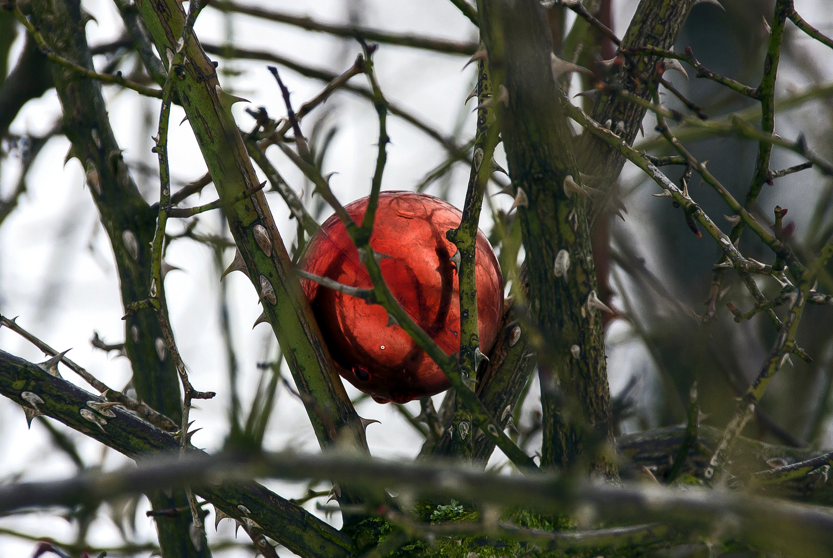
The span of the red sphere from edge to edge is 0.07 m.
From the viewpoint of this photo, the green branch at x=405, y=318 is 0.27 m away.
The estimated depth of the red sphere from the camera is 0.33 m.
